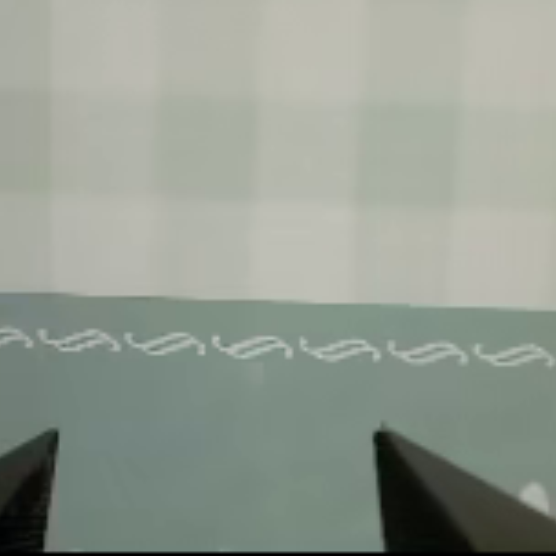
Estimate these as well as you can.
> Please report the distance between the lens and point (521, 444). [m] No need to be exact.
0.37 meters.
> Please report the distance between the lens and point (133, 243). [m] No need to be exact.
0.35 meters.
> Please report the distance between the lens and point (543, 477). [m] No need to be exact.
0.37 meters.
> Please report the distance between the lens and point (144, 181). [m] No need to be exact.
0.35 meters.
